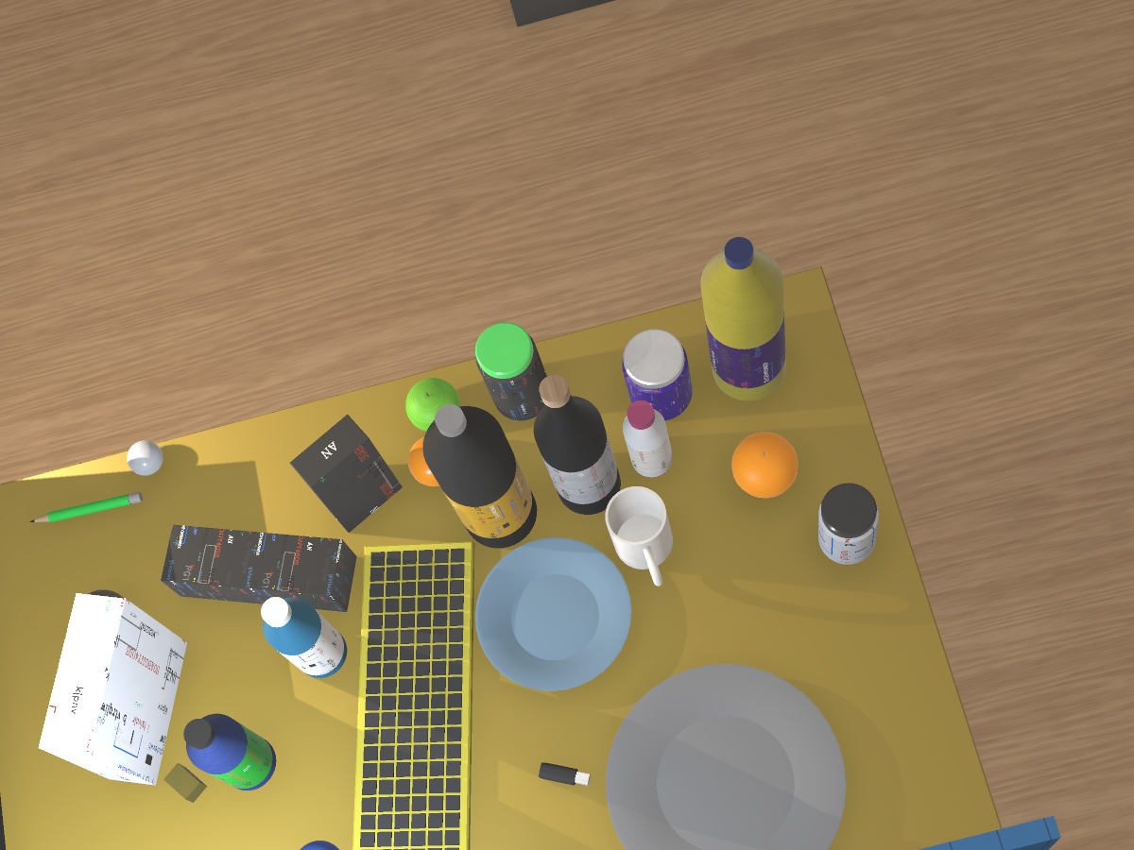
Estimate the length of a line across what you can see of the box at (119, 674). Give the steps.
Actual size ≈ 18.6 cm
Opposite edges: (95, 772), (136, 606)
Size in the image = sqrt((136 - 95)^2 + (772 - 606)^2) = 171 px
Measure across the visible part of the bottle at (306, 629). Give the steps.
Actual size ≈ 5.8 cm
Opposite edges: (283, 654), (321, 615)
Size in the image = sqrt((321 - 283)^2 + (654 - 615)^2) = 54 px
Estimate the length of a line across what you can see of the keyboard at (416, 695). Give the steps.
Actual size ≈ 13.0 cm
Opposite edges: (359, 694), (472, 696)
Size in the image = sqrt((472 - 359)^2 + (696 - 694)^2) = 113 px
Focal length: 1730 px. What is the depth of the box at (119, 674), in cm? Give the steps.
Distance from the camera = focal length * actual size / size in the image = 1730 * 18.6 / 171 = 188.2 cm
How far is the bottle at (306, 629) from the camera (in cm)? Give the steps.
Distance from the camera = focal length * actual size / size in the image = 1730 * 5.8 / 54 = 185.8 cm
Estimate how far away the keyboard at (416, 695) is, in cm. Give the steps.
Distance from the camera = focal length * actual size / size in the image = 1730 * 13.0 / 113 = 199.0 cm
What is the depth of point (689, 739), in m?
1.914
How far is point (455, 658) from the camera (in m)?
1.971
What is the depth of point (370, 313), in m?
2.871
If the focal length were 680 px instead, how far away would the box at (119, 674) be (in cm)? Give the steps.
Distance from the camera = focal length * actual size / size in the image = 680 * 18.6 / 171 = 74.0 cm
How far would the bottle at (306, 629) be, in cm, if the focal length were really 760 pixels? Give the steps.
Distance from the camera = focal length * actual size / size in the image = 760 * 5.8 / 54 = 81.6 cm
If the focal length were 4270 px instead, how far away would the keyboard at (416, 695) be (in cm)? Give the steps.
Distance from the camera = focal length * actual size / size in the image = 4270 * 13.0 / 113 = 491.2 cm
